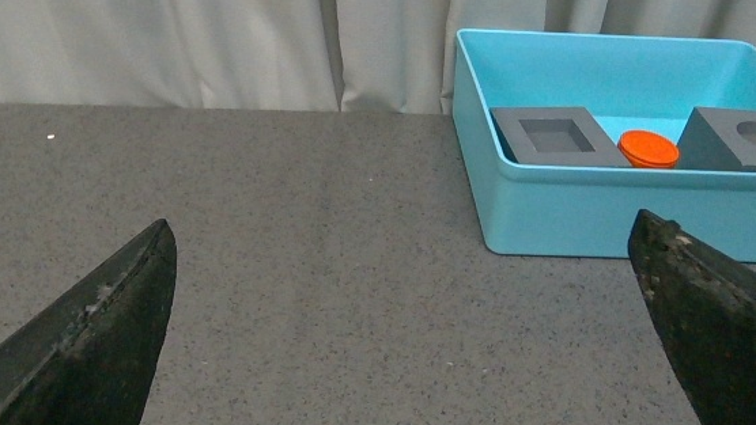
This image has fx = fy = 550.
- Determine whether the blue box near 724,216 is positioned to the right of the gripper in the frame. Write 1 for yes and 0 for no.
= 1
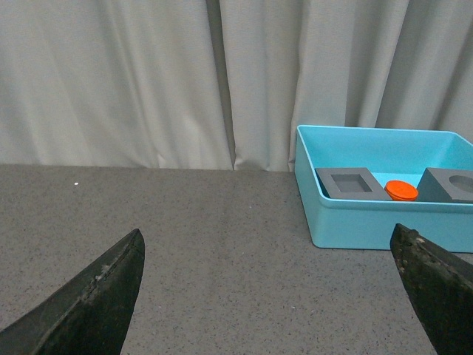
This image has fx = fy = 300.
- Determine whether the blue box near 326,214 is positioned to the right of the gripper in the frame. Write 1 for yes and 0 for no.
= 1
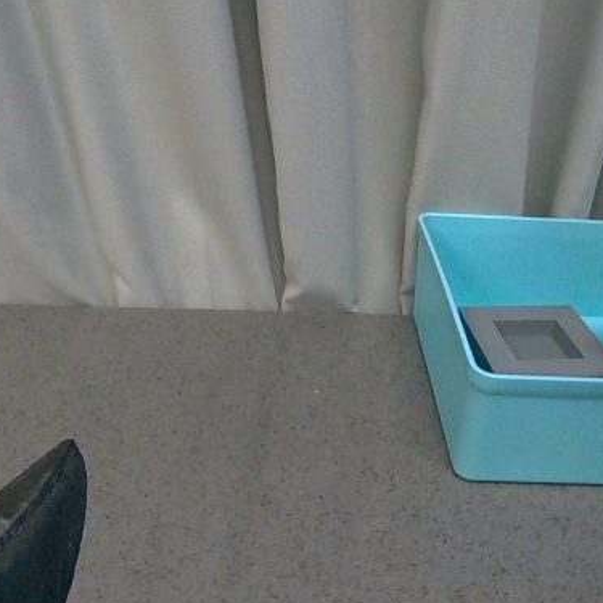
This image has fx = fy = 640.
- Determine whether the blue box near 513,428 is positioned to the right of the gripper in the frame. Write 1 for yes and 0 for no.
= 1
